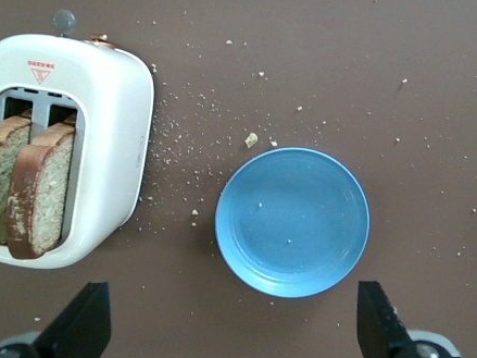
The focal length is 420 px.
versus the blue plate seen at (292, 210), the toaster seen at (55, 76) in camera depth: closer
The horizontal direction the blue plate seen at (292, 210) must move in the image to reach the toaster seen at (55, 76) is left.
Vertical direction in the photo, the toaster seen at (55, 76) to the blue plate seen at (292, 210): down.
